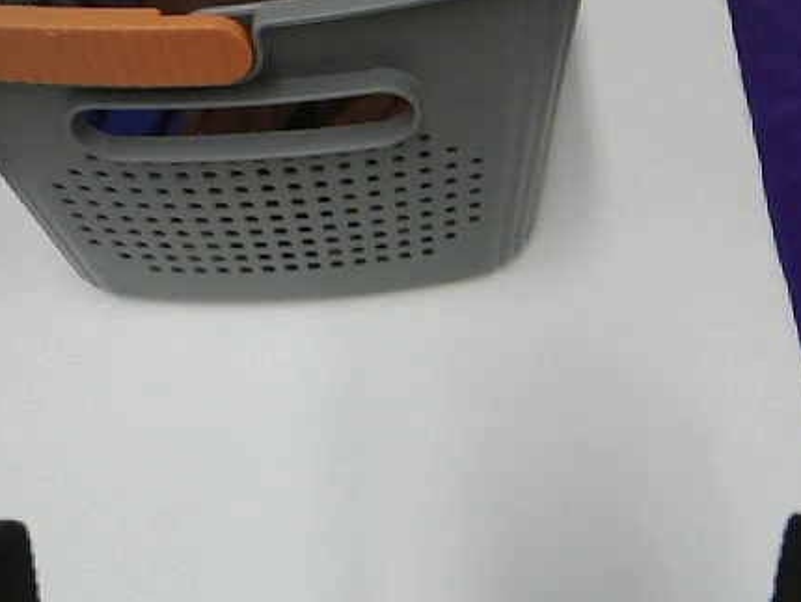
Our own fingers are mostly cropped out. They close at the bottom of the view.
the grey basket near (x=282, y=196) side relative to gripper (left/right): Left.
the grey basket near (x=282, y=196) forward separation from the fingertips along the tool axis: 279 mm.
